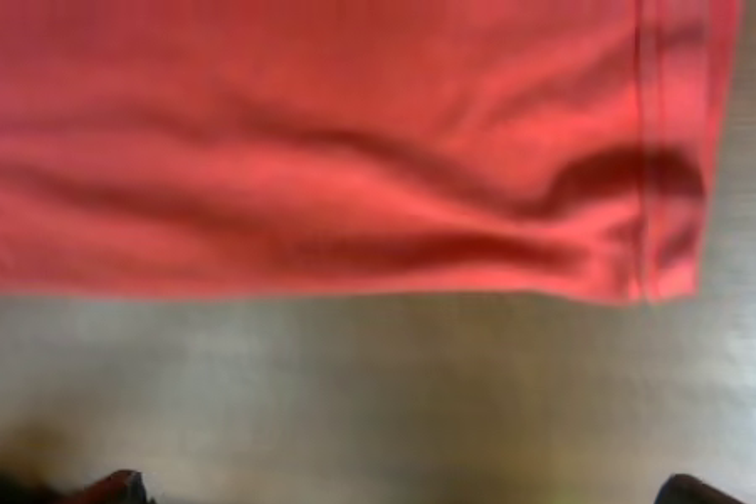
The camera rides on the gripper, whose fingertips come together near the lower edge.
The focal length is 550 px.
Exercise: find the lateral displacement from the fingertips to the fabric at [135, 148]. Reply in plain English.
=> The lateral shift required before the jaws line up with the fabric is 11.8 centimetres to the left.
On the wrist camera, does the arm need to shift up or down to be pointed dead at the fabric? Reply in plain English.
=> Seen from the hand camera, aiming at the fabric calls for a shift up.
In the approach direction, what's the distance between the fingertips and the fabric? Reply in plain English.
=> In the pointing direction, the distance still to close between the jaws and the fabric is 17.2 centimetres.
